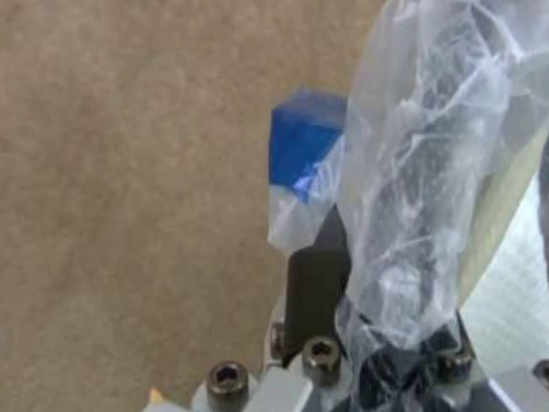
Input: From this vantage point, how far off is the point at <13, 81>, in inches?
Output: The distance between the lens and the point at <13, 81> is 17.2 in.
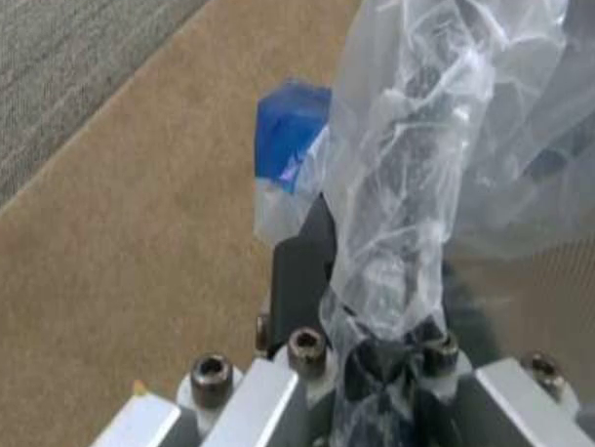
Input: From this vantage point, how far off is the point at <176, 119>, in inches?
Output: The distance between the lens and the point at <176, 119> is 25.1 in.
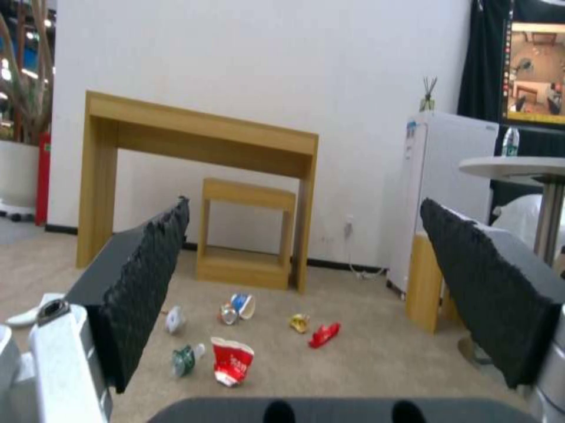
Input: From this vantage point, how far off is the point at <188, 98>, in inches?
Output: The distance between the lens and the point at <188, 98> is 86.8 in.
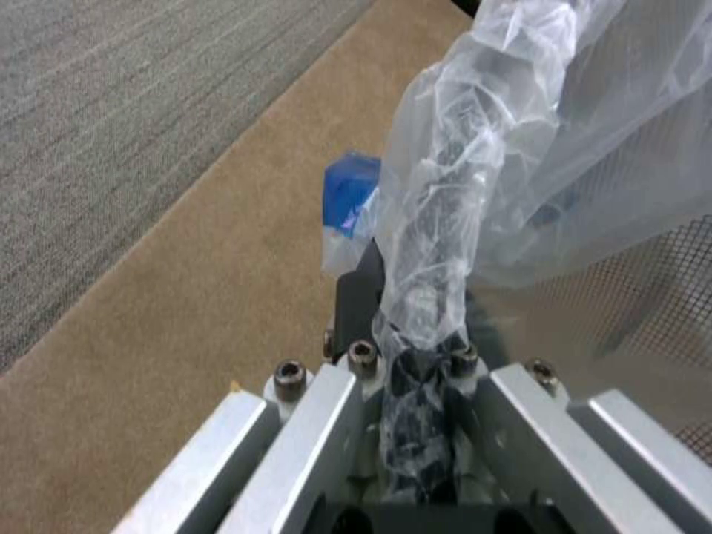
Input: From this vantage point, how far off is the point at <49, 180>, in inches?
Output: The distance between the lens and the point at <49, 180> is 19.9 in.
